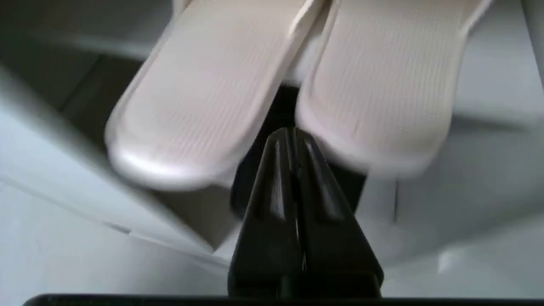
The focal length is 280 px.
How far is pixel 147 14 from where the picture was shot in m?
0.253

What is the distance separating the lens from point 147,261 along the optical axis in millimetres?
737

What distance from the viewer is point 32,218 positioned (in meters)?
0.840

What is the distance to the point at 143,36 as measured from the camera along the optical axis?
0.240 m

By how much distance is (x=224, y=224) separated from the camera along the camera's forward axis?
24.88 inches

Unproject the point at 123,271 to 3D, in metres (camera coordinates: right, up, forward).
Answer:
(-0.386, -0.319, 0.735)

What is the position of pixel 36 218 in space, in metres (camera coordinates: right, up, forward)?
(-0.703, -0.205, 0.838)

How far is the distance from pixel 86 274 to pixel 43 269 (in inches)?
5.17

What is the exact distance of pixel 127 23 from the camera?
0.816 feet

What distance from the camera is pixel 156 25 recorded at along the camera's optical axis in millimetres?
246

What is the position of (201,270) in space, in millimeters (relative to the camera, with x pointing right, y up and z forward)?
(-172, -306, 711)

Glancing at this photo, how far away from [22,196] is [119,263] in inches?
16.96

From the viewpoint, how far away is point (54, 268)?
76.3 cm

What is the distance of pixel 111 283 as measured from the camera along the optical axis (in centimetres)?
72.6
